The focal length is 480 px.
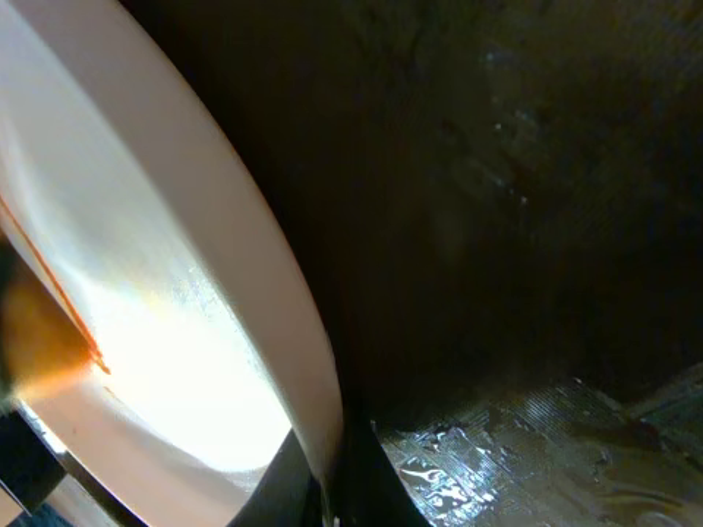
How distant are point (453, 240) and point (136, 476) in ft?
0.578

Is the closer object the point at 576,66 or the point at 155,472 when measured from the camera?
the point at 576,66

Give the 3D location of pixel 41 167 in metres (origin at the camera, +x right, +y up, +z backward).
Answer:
(-0.080, 0.025, -0.119)

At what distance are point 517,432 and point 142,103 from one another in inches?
2.86

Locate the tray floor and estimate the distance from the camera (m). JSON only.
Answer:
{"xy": [571, 192], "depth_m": 0.052}

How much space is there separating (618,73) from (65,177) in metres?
0.119

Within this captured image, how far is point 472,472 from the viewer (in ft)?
0.283

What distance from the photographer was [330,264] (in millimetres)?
79

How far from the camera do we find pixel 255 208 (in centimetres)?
6.9

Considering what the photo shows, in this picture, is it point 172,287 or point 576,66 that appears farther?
point 172,287

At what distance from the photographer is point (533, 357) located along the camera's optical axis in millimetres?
66

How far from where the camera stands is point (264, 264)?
0.225ft

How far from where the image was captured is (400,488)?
0.210 feet

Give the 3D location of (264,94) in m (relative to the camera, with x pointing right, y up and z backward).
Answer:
(-0.013, 0.025, -0.068)

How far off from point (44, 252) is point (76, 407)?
0.269ft

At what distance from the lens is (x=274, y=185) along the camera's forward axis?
77 mm

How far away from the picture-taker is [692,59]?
41mm

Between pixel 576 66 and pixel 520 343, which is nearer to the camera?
pixel 576 66
